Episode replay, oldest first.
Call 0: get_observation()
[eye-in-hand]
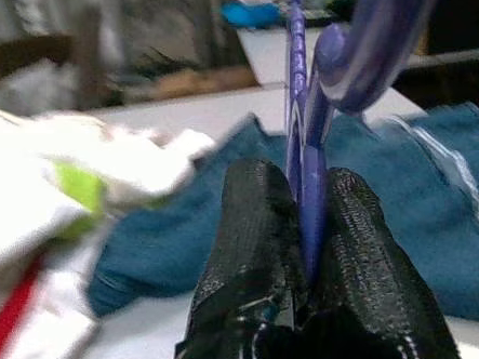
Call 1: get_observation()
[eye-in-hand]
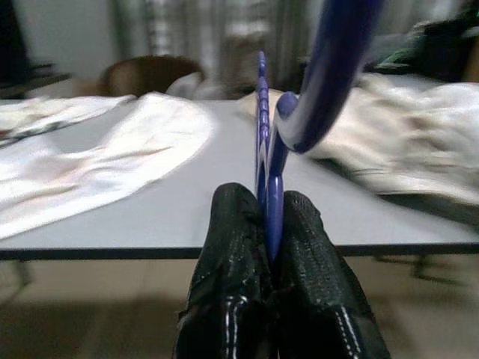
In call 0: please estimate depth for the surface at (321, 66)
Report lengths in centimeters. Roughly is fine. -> 6
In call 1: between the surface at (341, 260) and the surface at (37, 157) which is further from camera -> surface at (37, 157)
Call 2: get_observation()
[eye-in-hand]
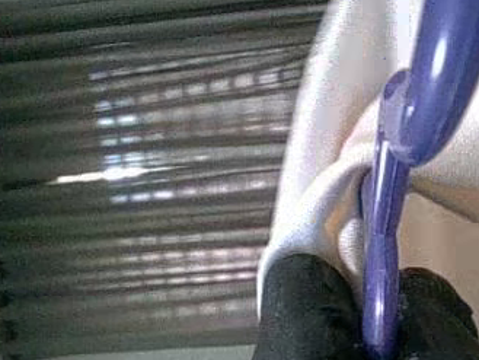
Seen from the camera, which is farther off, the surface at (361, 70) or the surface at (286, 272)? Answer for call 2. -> surface at (361, 70)
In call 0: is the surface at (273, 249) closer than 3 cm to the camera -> no
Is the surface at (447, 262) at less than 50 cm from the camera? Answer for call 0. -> yes
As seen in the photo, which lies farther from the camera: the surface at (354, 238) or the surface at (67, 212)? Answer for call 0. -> surface at (67, 212)
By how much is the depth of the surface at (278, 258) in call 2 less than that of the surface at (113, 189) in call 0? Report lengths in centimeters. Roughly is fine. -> 32
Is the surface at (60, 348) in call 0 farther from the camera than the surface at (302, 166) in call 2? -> yes
